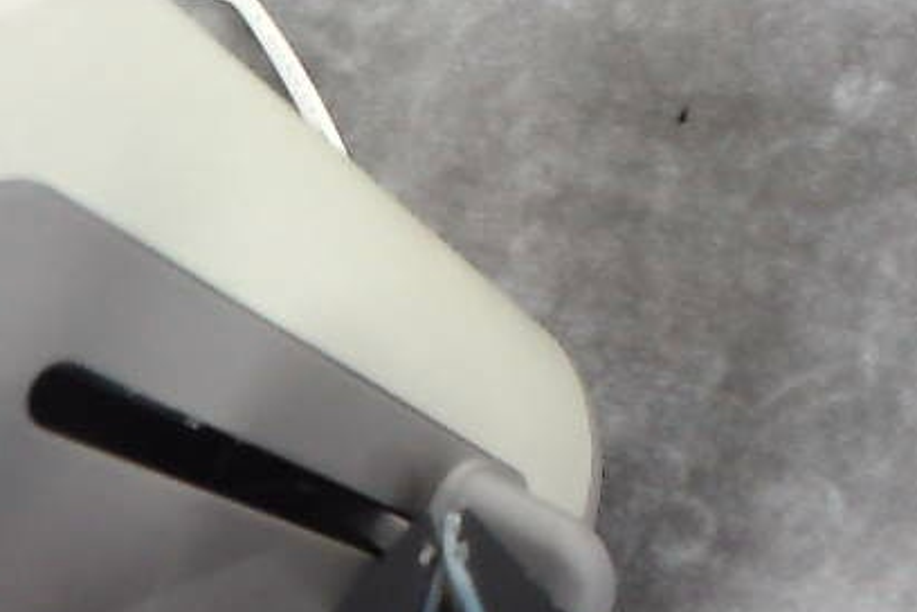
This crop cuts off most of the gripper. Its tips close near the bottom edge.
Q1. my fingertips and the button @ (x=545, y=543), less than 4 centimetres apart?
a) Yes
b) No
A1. a

